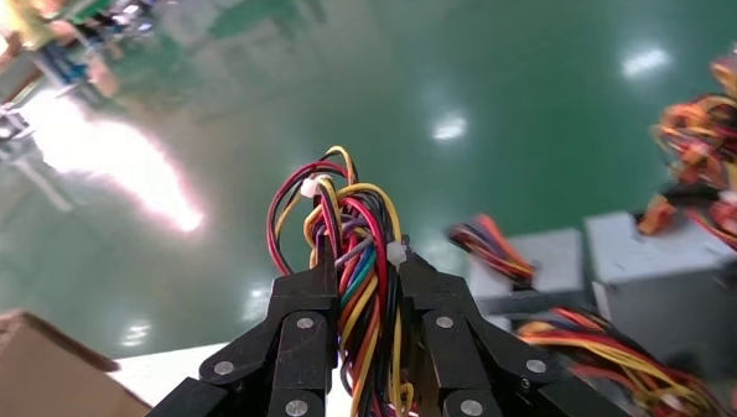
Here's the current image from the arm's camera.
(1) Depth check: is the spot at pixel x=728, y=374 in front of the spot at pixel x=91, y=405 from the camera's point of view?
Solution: yes
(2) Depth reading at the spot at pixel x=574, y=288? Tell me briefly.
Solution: Maybe 38.7 cm.
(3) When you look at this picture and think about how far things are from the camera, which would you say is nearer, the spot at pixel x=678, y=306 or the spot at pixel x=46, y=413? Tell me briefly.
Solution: The closer one is the spot at pixel x=678, y=306.
